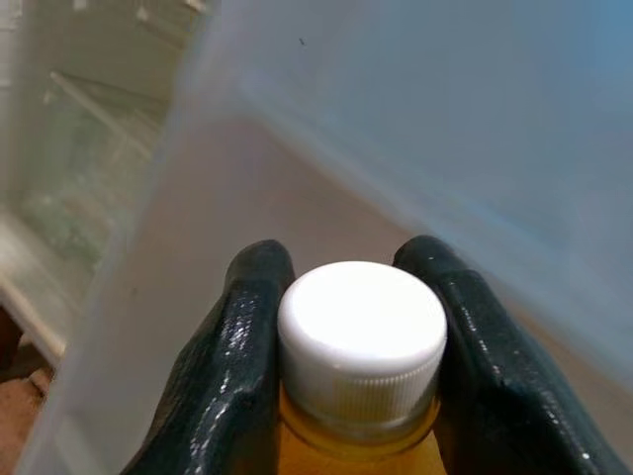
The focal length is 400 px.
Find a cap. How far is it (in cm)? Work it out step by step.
Pixel: (363, 324)
Edge pixels: (361, 262), (361, 438)
Apparent size = 438 - 262 = 176 px
True size ≈ 2.9 cm
Depth = focal length * true size / apparent size = 400 * 2.9 / 176 = 6.6 cm
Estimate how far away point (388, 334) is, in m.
0.061
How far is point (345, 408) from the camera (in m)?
0.061
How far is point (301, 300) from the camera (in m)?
0.067
